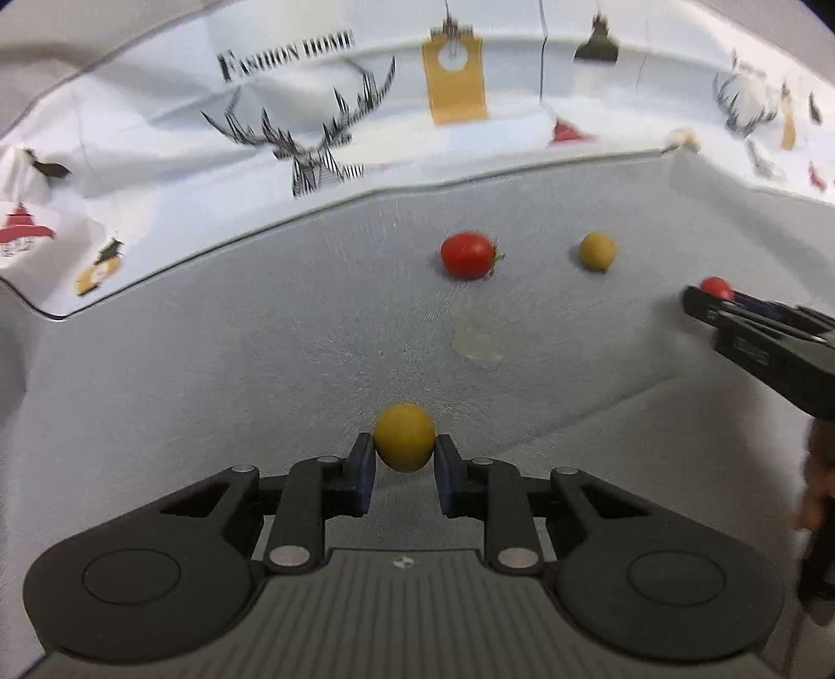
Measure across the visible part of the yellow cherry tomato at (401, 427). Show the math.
Physical span ~ 2.7 cm
Edge pixels: (394, 404), (416, 471)
Span in pixels = sqrt((416 - 394)**2 + (471 - 404)**2) = 71 px
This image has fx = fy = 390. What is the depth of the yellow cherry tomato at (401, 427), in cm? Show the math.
Depth = focal length * physical span / span in pixels = 390 * 2.7 / 71 = 14.8 cm
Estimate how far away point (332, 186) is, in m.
0.295
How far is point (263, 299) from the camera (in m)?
0.245
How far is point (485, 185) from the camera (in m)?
0.288
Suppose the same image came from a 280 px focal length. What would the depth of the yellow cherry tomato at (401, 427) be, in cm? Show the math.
Depth = focal length * physical span / span in pixels = 280 * 2.7 / 71 = 10.6 cm
